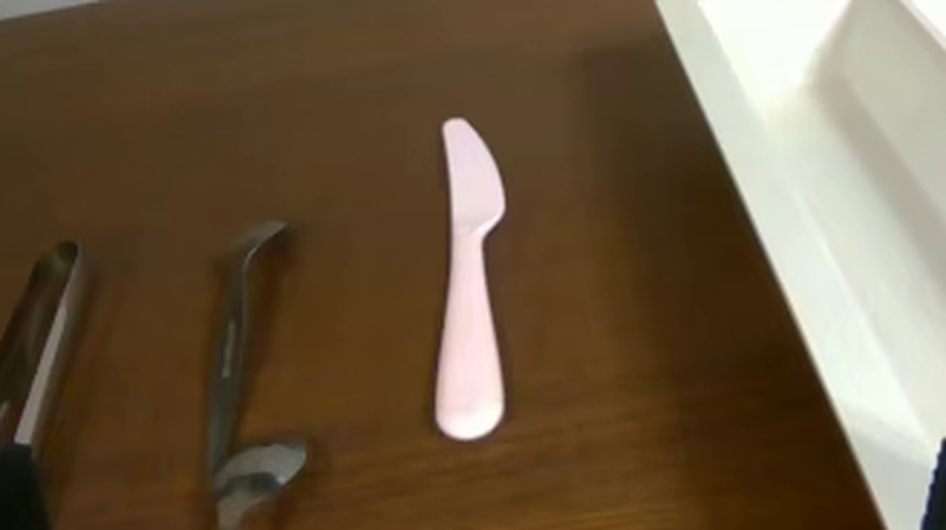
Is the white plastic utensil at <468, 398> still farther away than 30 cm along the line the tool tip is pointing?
no

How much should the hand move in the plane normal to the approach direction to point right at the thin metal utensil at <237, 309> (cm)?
left: 9.7 cm, then down: 13.6 cm

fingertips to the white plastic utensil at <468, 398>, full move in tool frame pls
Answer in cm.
left: 0.8 cm, then down: 13.1 cm, then forward: 16.6 cm

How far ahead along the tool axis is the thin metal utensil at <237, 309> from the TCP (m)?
0.222 m

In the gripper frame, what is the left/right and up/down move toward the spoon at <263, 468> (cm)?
left: 7.2 cm, then down: 14.3 cm

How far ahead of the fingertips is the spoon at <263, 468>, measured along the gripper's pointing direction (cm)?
14.8 cm

